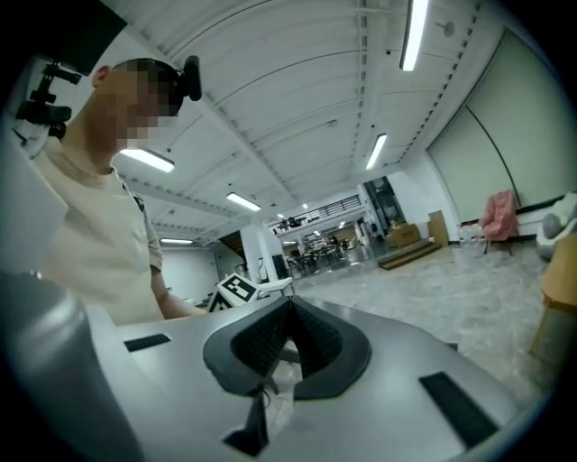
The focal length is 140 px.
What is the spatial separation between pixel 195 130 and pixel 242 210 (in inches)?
113.60

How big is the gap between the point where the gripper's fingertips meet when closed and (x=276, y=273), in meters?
4.609

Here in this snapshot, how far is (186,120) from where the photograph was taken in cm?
111.4

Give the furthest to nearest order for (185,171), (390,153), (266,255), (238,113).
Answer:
1. (266,255)
2. (390,153)
3. (185,171)
4. (238,113)

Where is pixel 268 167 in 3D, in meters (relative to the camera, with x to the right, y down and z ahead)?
(-0.393, -1.172, 2.383)

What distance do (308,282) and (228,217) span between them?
3181 mm

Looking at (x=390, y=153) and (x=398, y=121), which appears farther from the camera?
(x=390, y=153)

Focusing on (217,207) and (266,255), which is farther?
(266,255)

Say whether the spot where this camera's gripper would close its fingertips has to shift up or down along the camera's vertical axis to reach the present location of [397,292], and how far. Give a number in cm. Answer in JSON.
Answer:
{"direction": "down", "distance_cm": 96.8}

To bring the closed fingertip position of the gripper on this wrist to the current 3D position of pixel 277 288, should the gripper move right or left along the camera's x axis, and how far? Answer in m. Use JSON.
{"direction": "left", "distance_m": 0.149}

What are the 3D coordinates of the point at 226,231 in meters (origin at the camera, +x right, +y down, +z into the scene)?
(-2.427, 0.033, 5.017)

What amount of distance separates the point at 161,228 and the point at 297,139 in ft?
14.025

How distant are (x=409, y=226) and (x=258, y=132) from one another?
16.643 feet

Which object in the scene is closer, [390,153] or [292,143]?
[292,143]

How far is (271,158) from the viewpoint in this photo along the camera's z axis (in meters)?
2.330

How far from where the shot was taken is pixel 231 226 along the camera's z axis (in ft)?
16.023

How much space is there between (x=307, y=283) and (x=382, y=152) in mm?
4321

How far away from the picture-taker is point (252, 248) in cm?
514.5

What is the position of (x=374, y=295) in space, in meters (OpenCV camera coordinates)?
(1.500, 1.144, 2.048)

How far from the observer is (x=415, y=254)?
2.866 meters

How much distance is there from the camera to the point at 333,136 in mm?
2119

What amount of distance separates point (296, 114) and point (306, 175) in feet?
5.556

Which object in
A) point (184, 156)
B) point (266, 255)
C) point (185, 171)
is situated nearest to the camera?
point (184, 156)

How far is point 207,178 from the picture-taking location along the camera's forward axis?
7.414ft

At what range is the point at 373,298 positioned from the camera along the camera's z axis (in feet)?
6.470

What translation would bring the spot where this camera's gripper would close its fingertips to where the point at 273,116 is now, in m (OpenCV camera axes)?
(-0.204, -1.573, 1.404)

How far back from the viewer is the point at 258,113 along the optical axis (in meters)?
1.395
